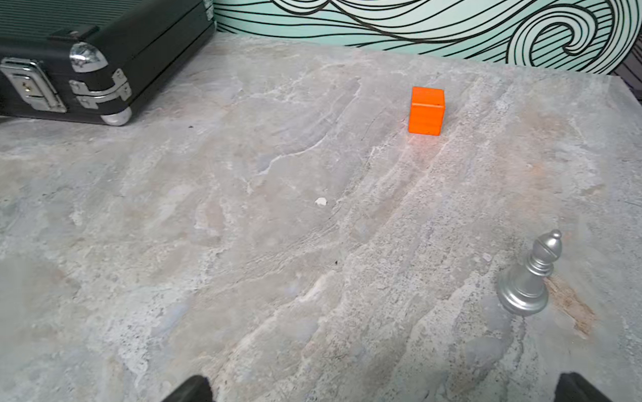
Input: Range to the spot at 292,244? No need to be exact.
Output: Estimated at 0.23 m.
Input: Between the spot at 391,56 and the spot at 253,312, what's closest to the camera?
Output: It looks like the spot at 253,312 is nearer.
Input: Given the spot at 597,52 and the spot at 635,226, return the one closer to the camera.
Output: The spot at 635,226, it seems.
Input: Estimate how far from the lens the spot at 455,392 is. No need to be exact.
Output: It's 0.17 m away.
